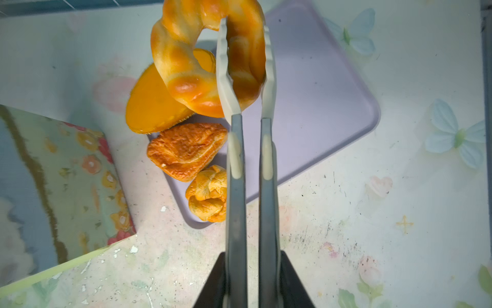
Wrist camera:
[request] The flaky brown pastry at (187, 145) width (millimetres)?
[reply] 107 mm
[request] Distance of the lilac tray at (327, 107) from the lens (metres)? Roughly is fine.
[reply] 0.31 m
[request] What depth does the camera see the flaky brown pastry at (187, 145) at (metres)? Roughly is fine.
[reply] 0.28 m
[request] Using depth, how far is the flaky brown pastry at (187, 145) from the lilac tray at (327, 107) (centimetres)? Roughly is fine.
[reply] 25 cm
